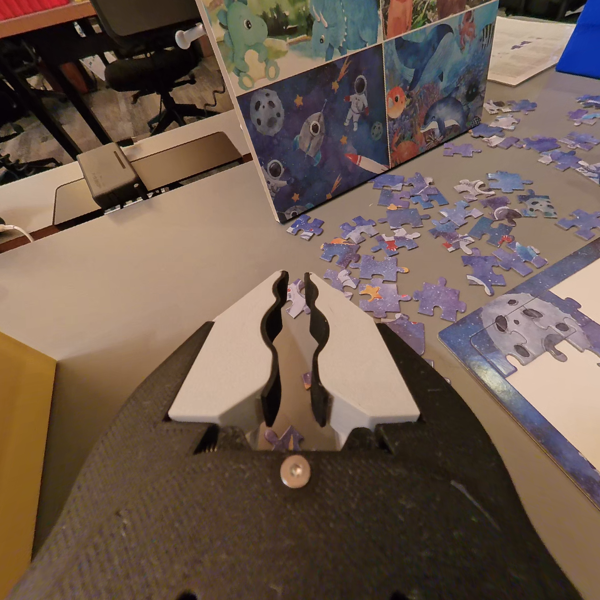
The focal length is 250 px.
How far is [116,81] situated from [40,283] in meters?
1.875

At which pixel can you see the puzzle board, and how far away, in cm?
(471, 367), 17.2 cm

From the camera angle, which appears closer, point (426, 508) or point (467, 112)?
point (426, 508)

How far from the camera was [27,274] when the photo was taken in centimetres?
27.0

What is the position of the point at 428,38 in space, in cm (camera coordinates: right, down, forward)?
(12.6, -25.6, 24.7)

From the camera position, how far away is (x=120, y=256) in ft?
0.886

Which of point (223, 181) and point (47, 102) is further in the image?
point (47, 102)

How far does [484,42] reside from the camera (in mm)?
273

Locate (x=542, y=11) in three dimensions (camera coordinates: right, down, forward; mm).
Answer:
(1334, -1591, 1386)

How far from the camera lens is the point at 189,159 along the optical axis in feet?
1.197

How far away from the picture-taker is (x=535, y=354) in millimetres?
171

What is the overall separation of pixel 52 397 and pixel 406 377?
10.10 inches

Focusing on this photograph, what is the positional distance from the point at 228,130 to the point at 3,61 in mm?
1570

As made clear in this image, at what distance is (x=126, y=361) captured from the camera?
203 mm

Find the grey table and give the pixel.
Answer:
(146, 276)

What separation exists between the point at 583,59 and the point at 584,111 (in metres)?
0.120

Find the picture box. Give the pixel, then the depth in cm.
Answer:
[324,130], 24.2 cm

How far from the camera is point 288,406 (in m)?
0.172

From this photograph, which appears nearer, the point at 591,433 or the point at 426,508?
the point at 426,508

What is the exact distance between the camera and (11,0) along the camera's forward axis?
87.3cm
